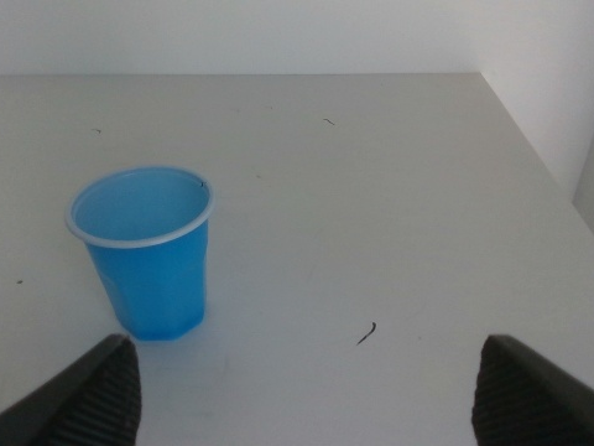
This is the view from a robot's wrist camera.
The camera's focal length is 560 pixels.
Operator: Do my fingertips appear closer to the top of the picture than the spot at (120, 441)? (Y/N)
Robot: Y
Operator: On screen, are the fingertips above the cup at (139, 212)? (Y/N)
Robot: N
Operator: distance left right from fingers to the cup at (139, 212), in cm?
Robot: 8.8 cm to the left
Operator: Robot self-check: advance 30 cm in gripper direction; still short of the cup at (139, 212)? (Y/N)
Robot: N
